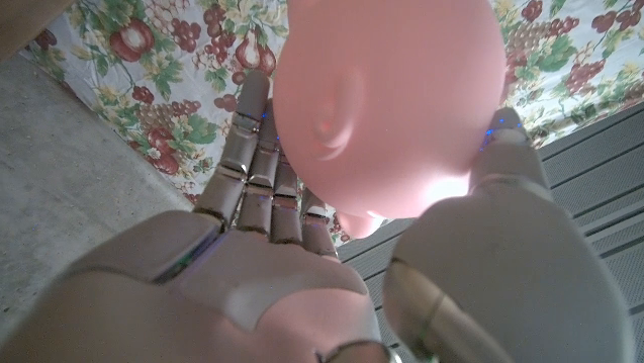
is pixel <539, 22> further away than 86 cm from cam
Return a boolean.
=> false
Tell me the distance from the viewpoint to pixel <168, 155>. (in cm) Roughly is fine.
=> roughly 64 cm
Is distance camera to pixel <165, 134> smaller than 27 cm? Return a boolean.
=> false
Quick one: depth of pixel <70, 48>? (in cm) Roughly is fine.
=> roughly 50 cm
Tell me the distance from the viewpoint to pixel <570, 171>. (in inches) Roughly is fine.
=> roughly 50 in
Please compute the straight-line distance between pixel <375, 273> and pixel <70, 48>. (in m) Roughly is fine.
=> roughly 1.57 m
